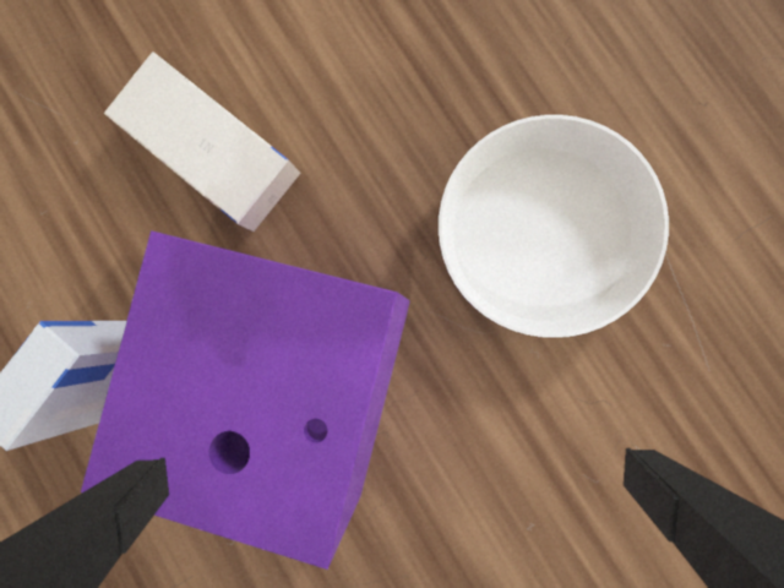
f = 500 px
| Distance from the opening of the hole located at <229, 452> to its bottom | 16 mm |
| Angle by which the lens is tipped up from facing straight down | 6 deg |
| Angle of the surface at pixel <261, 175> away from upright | 90 deg |
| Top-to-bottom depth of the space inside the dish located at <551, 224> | 20 mm |
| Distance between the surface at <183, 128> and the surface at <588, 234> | 180 mm |
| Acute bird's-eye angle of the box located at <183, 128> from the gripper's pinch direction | 40 deg |
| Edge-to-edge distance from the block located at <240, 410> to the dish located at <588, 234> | 20 mm |
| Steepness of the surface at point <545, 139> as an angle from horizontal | 67 deg |
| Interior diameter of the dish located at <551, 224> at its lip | 85 mm |
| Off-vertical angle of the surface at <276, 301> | 90 deg |
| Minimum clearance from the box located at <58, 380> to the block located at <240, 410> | 20 mm |
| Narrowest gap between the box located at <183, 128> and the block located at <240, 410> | 13 mm |
